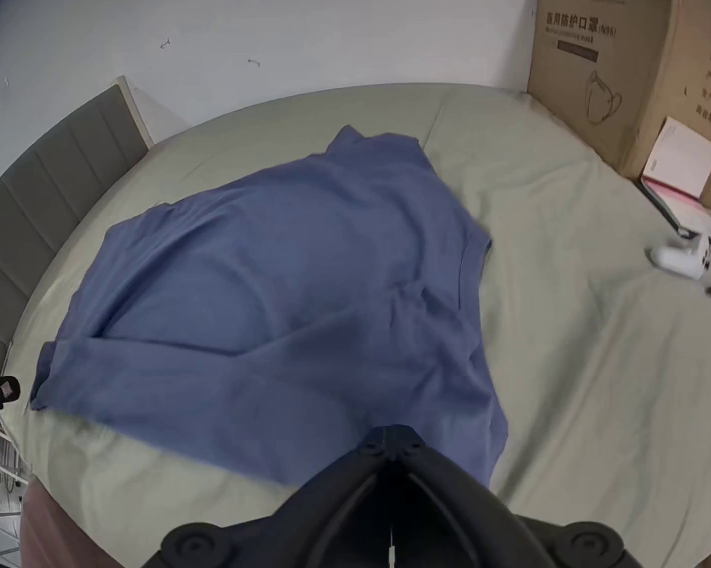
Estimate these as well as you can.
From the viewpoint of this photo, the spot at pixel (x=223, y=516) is 0.146 meters away.
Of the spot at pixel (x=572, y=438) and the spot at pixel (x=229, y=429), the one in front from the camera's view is the spot at pixel (x=572, y=438).
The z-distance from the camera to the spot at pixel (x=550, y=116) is 0.531 meters.
